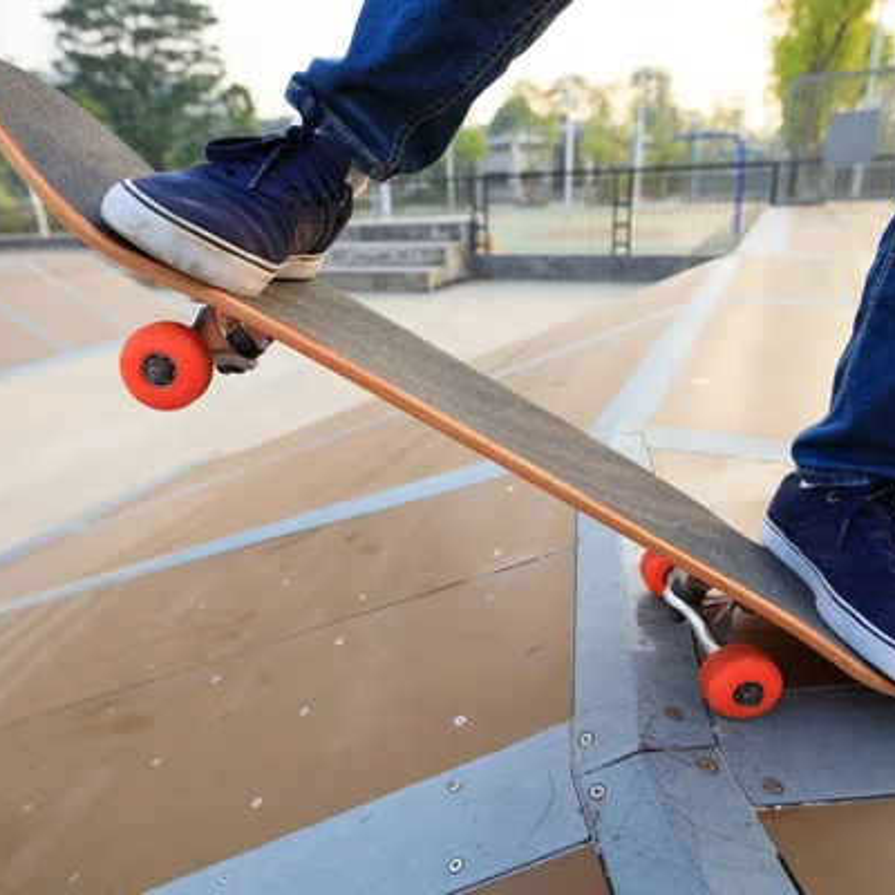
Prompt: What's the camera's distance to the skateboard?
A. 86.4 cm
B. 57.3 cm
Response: B

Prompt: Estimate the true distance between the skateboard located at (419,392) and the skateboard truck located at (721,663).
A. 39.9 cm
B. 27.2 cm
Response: B

